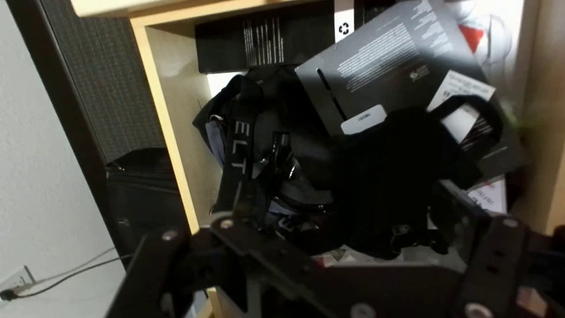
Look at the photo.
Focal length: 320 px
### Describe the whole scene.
An open, light wooden drawer or box is filled with a jumble of black straps and fabric items, dark packaging and white papers. The dark parts of a gripper reach in from the bottom of the view. To the left are a pale surface with a cable and a dark textured area.

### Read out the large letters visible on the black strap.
The visible letters on the strap read "ELT".

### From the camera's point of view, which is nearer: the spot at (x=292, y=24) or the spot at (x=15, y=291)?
The spot at (x=292, y=24).

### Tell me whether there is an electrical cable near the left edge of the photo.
Yes, there is.

